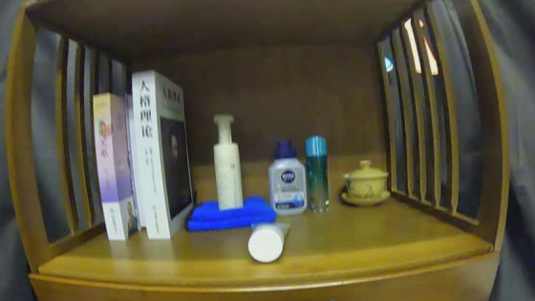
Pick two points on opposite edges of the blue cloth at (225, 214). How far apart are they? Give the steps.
Physical size ≈ 12.7 cm
Edges: (189, 218), (273, 209)
Apparent size = √((273 − 189)² + (218 − 209)²) = 84 px
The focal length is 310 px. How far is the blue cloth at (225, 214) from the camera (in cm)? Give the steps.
Distance from the camera = focal length × physical size ÷ apparent size = 310 × 12.7 ÷ 84 = 46.9 cm
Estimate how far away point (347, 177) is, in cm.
53.4
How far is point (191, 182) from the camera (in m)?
0.62
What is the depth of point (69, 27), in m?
0.35
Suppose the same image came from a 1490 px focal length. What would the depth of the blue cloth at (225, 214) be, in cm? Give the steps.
Distance from the camera = focal length × physical size ÷ apparent size = 1490 × 12.7 ÷ 84 = 225.3 cm
